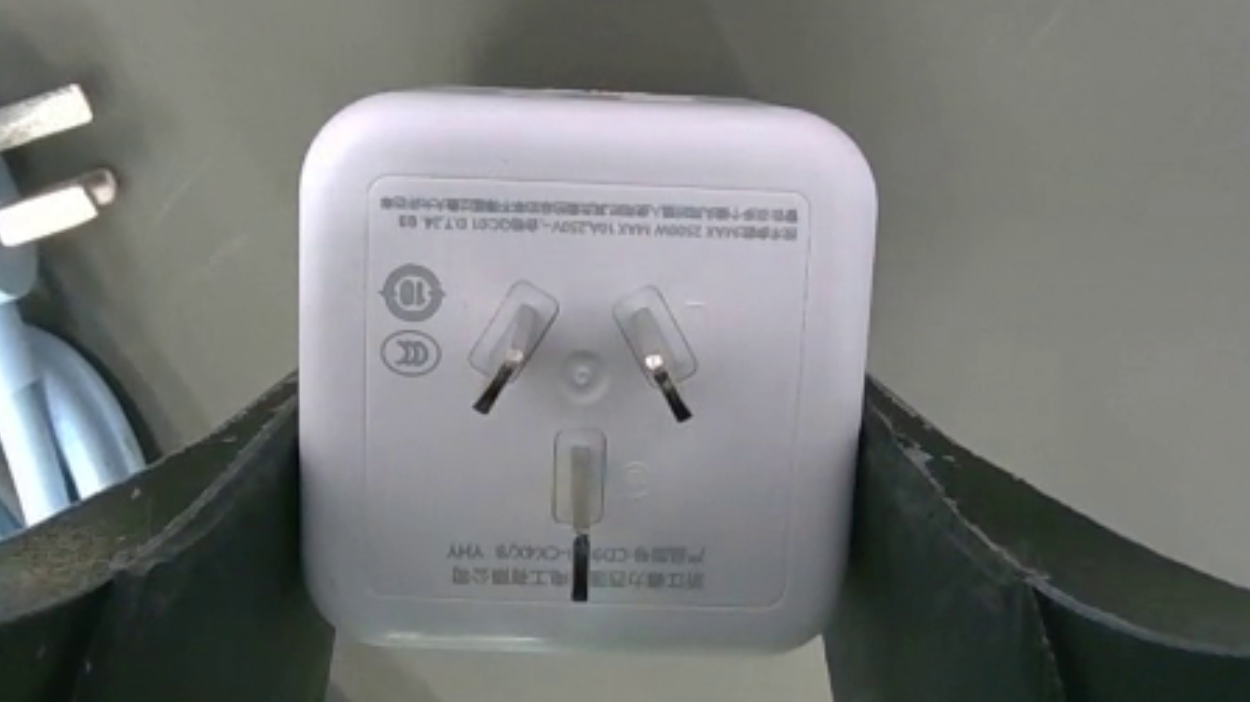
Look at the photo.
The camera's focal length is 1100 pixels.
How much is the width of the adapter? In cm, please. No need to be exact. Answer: 6cm
